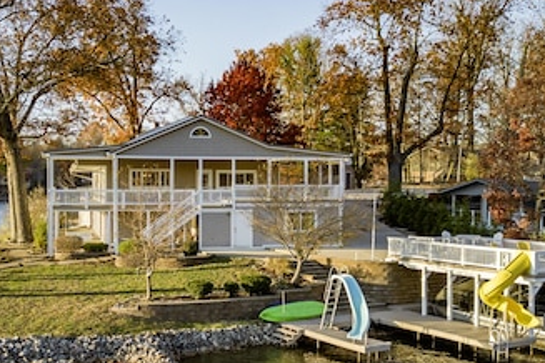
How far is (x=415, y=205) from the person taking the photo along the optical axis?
140ft

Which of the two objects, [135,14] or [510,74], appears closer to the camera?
[135,14]

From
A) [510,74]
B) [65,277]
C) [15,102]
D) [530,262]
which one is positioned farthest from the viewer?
[510,74]

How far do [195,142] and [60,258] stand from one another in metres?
8.43

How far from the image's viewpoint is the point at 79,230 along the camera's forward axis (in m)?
42.3

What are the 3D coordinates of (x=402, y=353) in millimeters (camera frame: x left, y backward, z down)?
(-3961, -22256, 5298)

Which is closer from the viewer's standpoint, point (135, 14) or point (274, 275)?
point (274, 275)

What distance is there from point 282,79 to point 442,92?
16.0 metres

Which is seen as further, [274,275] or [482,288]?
[274,275]

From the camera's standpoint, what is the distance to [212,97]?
55918 millimetres

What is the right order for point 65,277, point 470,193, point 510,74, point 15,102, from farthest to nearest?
point 510,74, point 470,193, point 15,102, point 65,277

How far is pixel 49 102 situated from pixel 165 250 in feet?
48.1

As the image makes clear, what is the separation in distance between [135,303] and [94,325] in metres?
2.05

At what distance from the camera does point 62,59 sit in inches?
1385

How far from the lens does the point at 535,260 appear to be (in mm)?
22298

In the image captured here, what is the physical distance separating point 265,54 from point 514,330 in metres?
46.1

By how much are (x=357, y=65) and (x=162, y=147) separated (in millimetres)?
19986

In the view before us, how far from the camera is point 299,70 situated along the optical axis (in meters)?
63.6

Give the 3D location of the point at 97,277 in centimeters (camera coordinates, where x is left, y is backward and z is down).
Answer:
(692, -2777, 379)

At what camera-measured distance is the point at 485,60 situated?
50.9 metres

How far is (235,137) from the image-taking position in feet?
115

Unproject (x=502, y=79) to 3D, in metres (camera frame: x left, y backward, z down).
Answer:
(-19.96, -65.08, -8.91)

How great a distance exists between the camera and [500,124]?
4118 cm
